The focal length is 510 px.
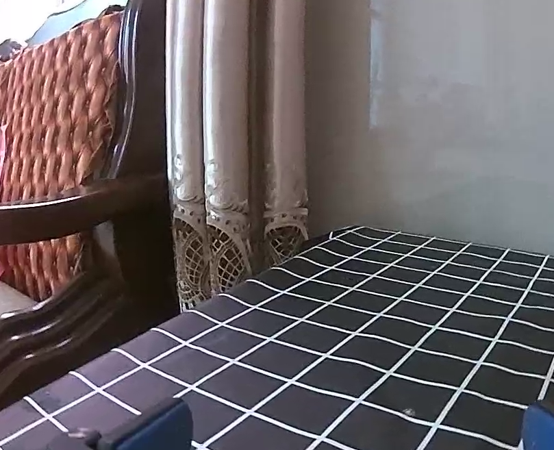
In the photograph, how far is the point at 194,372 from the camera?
0.31 m

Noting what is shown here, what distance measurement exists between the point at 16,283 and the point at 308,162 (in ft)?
1.90

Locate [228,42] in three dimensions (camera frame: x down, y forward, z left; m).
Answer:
(-0.219, 0.586, 0.063)

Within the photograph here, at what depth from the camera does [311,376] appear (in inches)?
11.77

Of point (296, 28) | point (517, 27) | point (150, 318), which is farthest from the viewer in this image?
point (150, 318)

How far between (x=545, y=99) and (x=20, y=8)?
152.3 cm

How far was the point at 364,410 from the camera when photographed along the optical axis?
258mm

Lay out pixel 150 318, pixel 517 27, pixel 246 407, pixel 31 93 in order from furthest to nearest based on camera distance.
pixel 31 93 → pixel 150 318 → pixel 517 27 → pixel 246 407

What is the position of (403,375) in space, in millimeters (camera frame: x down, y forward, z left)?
(90, 290, -75)

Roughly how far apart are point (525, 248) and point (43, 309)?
2.082ft

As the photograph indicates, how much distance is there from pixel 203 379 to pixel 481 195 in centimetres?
42.5

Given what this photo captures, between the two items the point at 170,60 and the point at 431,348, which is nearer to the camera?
the point at 431,348

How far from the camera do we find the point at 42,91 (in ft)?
2.84

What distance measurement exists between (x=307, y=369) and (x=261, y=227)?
0.36 m

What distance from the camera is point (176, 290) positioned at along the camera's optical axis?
744 mm

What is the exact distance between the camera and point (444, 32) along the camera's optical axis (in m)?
0.58

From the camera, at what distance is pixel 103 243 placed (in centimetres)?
71.2

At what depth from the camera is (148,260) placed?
72.9 centimetres

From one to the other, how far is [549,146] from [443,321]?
11.71 inches

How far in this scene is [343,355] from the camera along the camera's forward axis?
0.32 metres

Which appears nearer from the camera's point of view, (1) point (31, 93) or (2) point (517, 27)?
(2) point (517, 27)

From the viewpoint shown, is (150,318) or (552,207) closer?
(552,207)

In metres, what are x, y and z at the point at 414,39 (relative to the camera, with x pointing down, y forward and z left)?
(-0.239, 0.602, -0.165)
